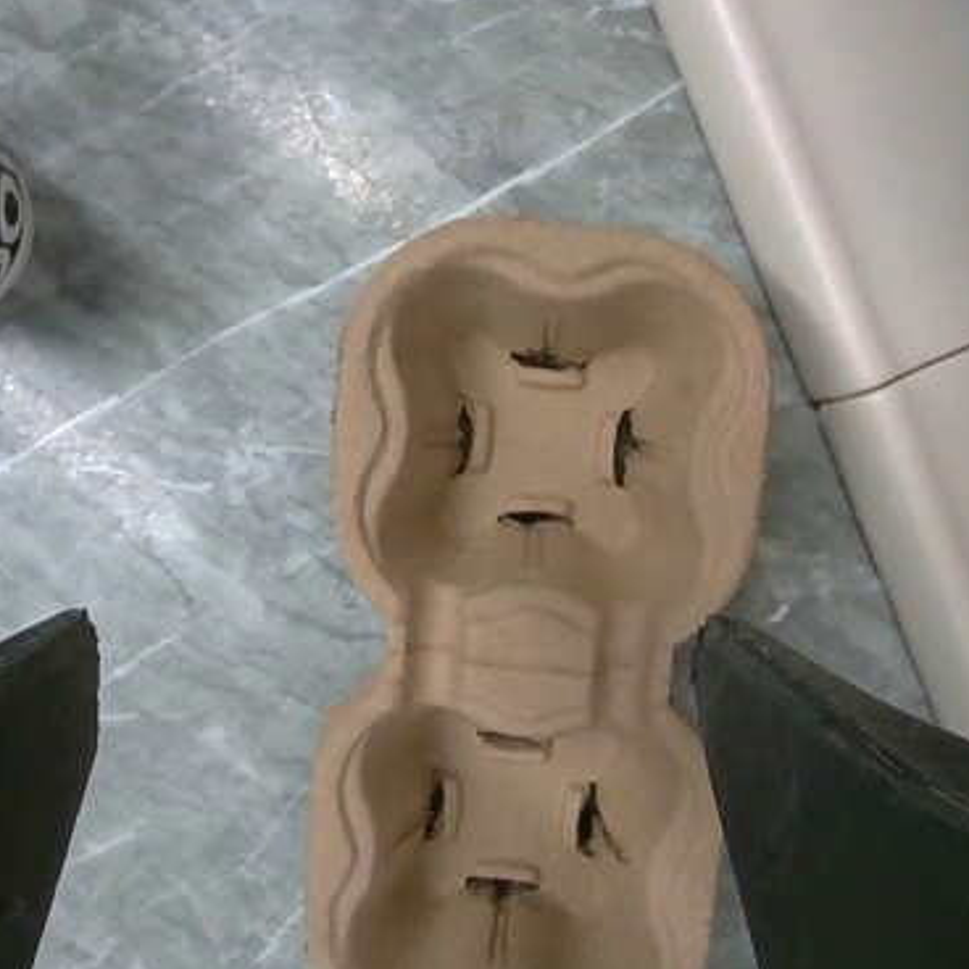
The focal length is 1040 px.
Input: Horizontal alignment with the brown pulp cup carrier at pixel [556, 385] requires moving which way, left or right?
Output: Right, judging by the image.
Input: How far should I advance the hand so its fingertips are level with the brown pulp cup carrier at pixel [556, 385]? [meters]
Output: That'd be 0.131 meters.
